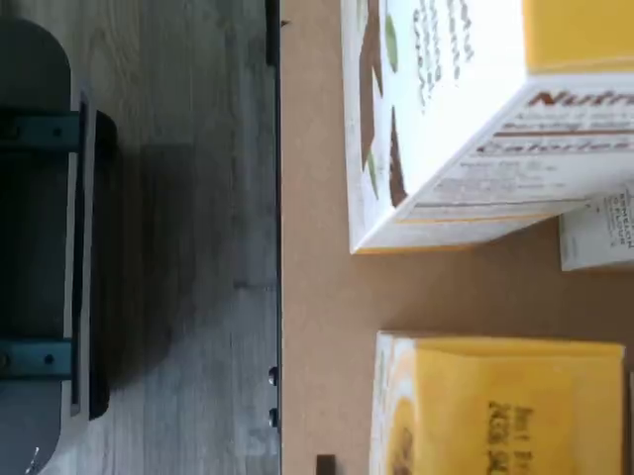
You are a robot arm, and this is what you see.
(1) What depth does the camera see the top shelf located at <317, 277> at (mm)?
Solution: From the lens, the top shelf located at <317, 277> is about 261 millimetres away.
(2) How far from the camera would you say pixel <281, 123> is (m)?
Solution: The distance between the lens and pixel <281, 123> is 0.269 metres.
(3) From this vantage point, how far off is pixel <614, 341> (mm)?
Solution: The camera sees pixel <614, 341> at a depth of 263 millimetres.
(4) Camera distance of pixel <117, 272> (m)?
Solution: Pixel <117, 272> is at a depth of 0.987 metres.
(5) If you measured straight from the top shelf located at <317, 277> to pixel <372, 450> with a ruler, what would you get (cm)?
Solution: The direct distance between the top shelf located at <317, 277> and pixel <372, 450> works out to 7.5 centimetres.
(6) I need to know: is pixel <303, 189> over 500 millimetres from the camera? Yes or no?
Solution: No
